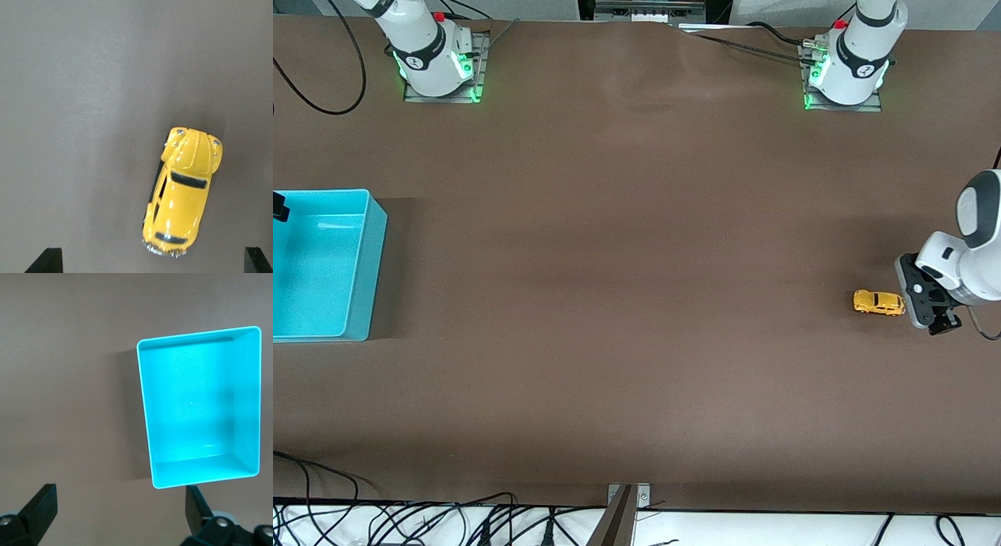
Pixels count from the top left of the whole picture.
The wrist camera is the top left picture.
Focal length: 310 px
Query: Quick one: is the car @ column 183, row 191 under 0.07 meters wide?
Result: yes
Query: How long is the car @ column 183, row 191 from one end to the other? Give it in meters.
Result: roughly 0.097 meters
